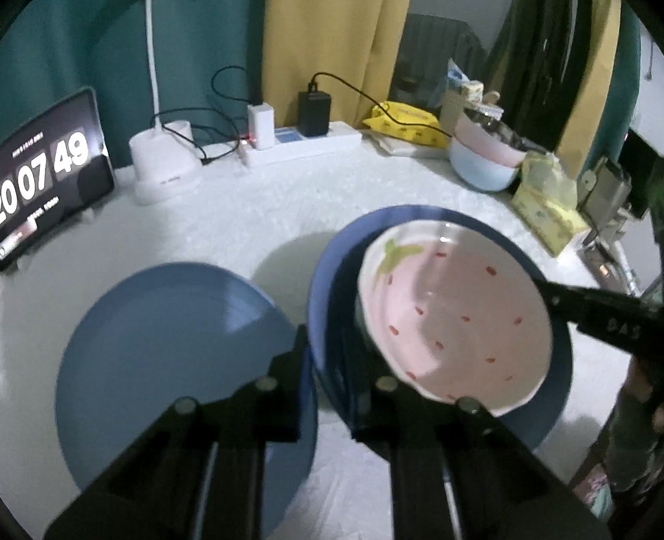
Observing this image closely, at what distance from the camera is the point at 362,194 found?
318 millimetres

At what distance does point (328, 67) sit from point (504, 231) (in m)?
0.353

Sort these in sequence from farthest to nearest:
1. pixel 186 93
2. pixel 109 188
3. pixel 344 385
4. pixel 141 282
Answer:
pixel 186 93, pixel 109 188, pixel 141 282, pixel 344 385

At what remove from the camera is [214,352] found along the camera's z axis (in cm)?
16.3

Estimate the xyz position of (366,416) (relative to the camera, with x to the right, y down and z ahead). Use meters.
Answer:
(0.010, 0.043, 0.069)

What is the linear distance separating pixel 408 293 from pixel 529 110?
1.097m

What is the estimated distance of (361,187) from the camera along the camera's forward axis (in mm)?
328

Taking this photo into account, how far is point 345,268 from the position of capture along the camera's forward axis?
0.467ft

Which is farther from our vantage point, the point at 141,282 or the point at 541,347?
the point at 141,282

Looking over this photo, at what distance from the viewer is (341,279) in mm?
139

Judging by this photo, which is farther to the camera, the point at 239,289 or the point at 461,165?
the point at 461,165

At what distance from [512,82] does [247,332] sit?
4.182 ft

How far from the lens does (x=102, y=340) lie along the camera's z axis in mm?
144

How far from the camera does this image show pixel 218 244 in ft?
0.802

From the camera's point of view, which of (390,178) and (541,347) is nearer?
(541,347)

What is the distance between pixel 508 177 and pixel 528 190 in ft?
0.125

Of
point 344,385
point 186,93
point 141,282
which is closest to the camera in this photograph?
point 344,385

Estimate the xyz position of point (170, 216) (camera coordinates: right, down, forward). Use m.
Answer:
(-0.185, -0.061, 0.263)

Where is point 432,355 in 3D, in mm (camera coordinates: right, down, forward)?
(65, 55, 158)

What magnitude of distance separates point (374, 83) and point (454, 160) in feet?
0.631

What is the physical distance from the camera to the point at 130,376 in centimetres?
14.1

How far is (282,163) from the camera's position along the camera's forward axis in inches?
13.76

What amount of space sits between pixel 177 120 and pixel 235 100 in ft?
0.319
